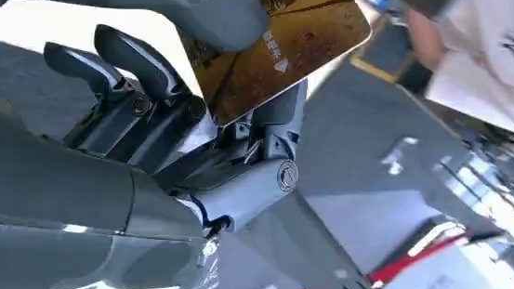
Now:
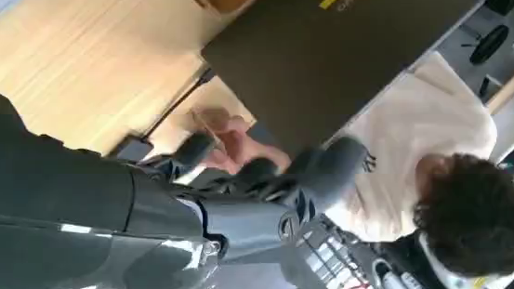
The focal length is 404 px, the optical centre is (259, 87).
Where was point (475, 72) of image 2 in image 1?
out of view
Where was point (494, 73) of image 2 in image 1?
out of view
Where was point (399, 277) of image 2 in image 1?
out of view
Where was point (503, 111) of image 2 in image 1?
out of view
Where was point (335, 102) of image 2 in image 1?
out of view
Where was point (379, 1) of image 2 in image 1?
out of view
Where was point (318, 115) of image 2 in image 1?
out of view
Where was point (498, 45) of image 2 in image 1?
out of view
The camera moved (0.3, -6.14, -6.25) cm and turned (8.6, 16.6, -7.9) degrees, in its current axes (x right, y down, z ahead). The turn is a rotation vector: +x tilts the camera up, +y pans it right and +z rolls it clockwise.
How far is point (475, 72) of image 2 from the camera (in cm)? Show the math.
Same point in image 1: out of view, so can't triangulate
Depth ≈ 286.5 cm
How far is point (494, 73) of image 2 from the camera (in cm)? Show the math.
Same point in image 1: out of view, so can't triangulate
Depth ≈ 281.6 cm
